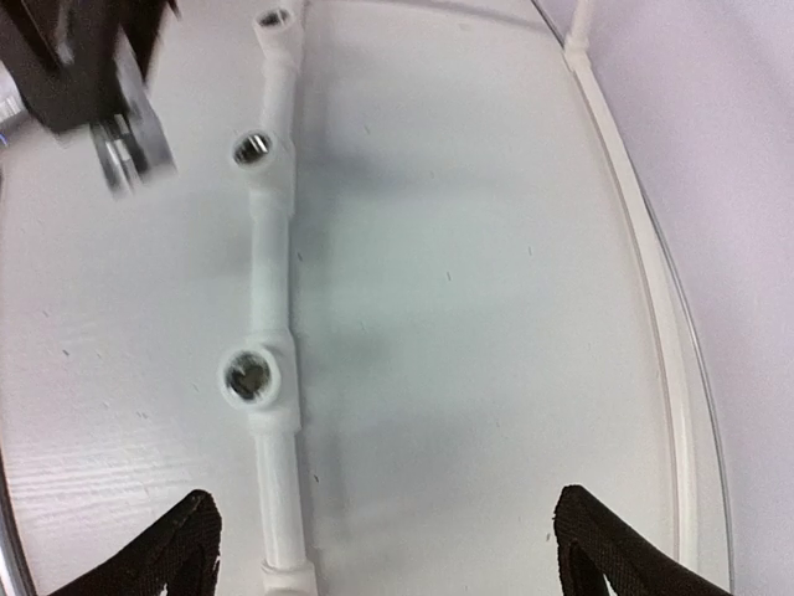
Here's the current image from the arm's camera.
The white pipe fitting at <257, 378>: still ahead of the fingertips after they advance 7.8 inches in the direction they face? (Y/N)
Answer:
N
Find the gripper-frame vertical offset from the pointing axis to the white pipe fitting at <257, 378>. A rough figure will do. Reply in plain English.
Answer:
The TCP, moving up or down in gripper coordinates to center on the white pipe fitting at <257, 378>, needs to go 2 inches down.
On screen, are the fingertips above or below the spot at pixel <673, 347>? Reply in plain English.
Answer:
In the image, the fingertips are below the spot at pixel <673, 347>.
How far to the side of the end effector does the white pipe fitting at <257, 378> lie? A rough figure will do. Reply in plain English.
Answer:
The TCP must translate sideways to align with the white pipe fitting at <257, 378>, by 3 inches left.
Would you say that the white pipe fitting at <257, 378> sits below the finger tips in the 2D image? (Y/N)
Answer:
N.
